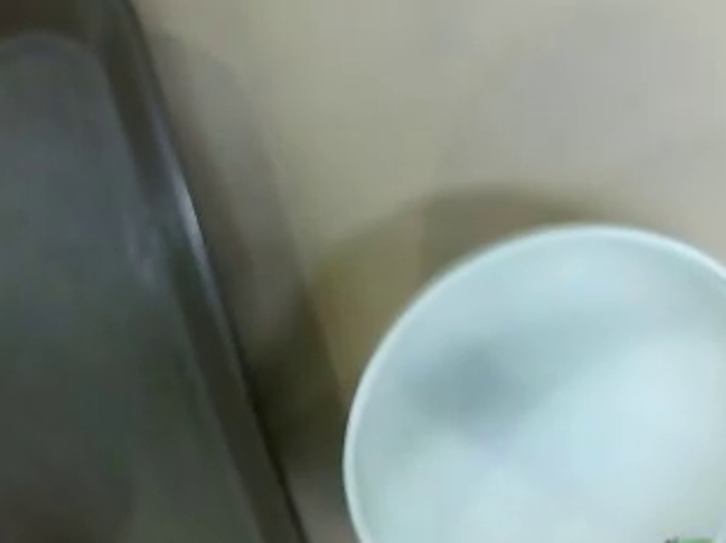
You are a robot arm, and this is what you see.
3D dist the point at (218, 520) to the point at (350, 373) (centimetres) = 6.1
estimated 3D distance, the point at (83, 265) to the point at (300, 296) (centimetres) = 6.1
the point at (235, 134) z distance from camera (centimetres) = 22.1
